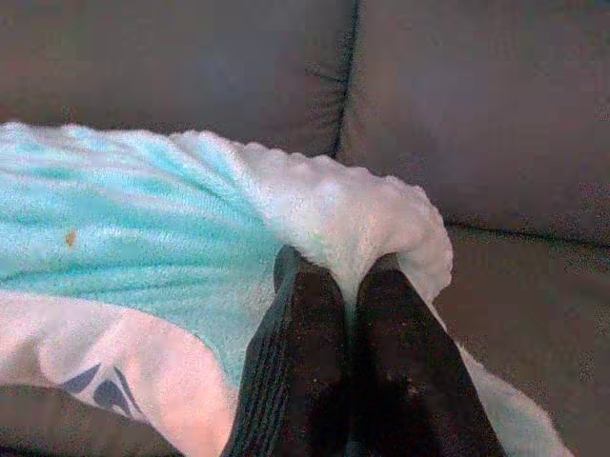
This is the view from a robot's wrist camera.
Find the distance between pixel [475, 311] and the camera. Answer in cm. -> 33.1 cm from the camera.
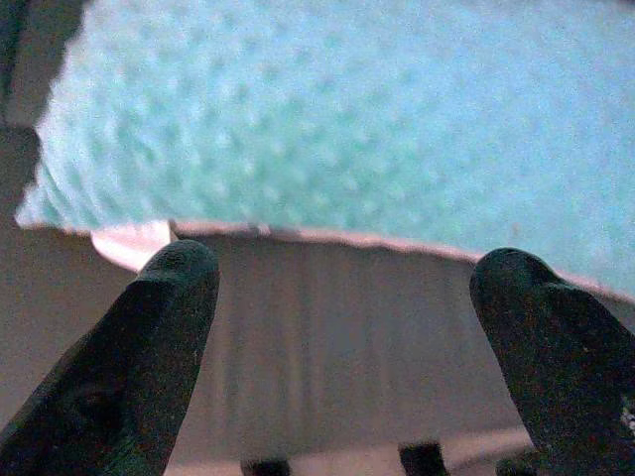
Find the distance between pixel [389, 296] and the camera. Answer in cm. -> 24.7 cm from the camera.
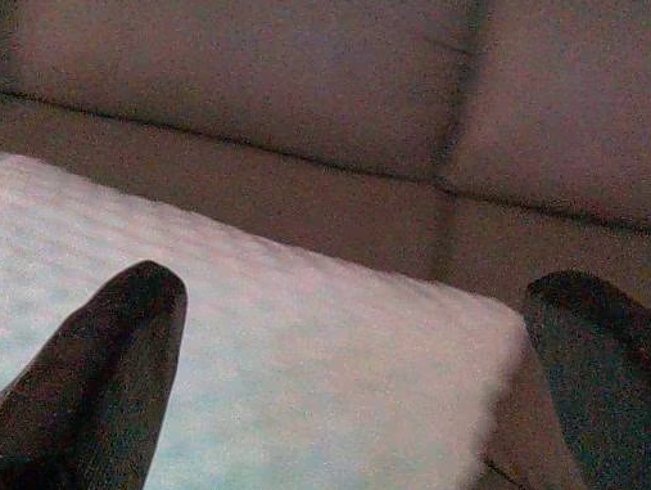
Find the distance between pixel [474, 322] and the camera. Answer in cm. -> 29.9 cm from the camera.
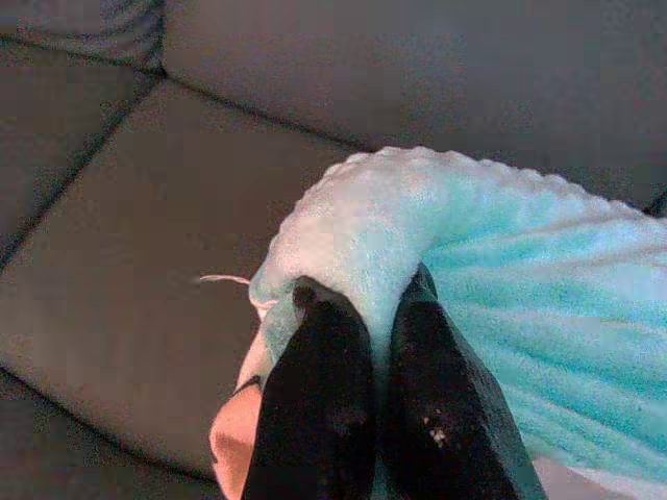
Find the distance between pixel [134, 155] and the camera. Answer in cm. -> 31.0 cm from the camera.
